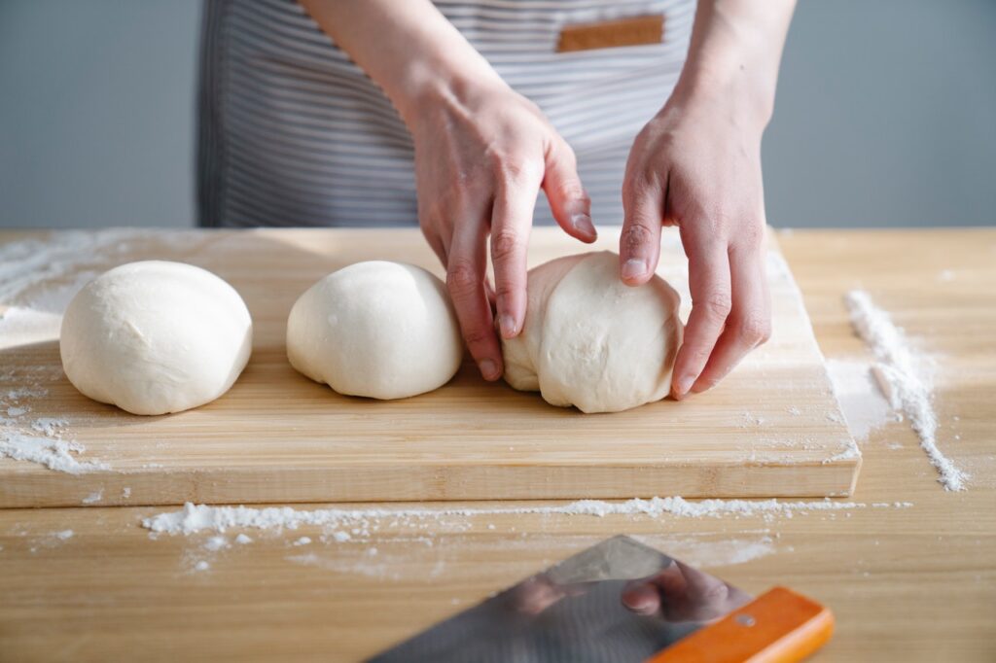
The round dough ball at (155, 337) is at a depth of 79.7 centimetres.
The z-distance from the camera to pixel (634, 487) is 76.6 centimetres.
The round dough ball at (155, 337) lies at a distance from pixel (85, 505) of about 9.4 centimetres.
The distance from pixel (634, 487) to pixel (308, 497) is 16.2 centimetres.
Seen from the camera, pixel (308, 497) lies at a depth of 76.3 centimetres.
